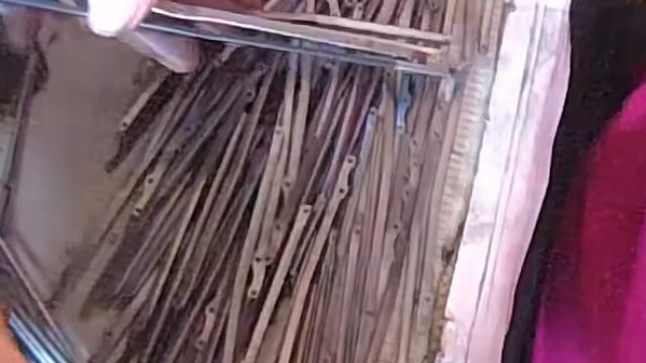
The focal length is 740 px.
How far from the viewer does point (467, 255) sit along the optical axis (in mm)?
249

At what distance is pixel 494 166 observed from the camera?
0.838ft

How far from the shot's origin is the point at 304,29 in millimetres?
242

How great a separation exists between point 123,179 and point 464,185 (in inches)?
4.73

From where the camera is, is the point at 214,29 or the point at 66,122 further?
the point at 66,122

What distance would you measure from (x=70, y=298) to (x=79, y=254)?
1.5cm

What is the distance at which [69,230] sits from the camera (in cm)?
26.3

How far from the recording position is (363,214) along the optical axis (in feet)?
0.83

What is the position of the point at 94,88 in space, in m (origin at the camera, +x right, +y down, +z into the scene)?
(-0.084, -0.035, 0.276)

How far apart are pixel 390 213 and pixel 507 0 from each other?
0.313ft

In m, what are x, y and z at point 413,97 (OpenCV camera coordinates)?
(0.033, -0.030, 0.262)

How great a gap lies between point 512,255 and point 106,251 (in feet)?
0.46

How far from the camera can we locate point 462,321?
243mm

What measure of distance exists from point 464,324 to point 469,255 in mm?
23

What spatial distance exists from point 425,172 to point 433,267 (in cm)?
3.3

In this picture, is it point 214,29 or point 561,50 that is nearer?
point 214,29

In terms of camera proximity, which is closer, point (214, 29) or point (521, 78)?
point (214, 29)

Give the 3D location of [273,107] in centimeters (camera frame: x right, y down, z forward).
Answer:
(-1.7, -2.6, 26.2)

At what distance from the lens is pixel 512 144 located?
25.8 cm

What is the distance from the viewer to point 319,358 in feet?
0.81

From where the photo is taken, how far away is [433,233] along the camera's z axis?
0.835ft
